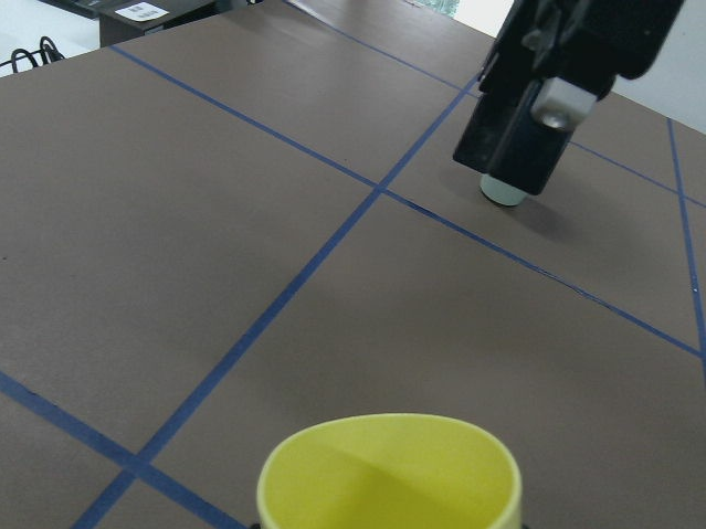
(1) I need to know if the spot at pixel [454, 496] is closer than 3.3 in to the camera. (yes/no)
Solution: No.
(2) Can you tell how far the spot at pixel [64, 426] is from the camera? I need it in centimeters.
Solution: 31 cm.
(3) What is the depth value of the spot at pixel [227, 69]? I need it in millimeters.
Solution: 698 mm.
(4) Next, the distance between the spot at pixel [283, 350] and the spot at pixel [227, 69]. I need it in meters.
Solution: 0.46 m.
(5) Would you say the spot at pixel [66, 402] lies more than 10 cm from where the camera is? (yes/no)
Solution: Yes.
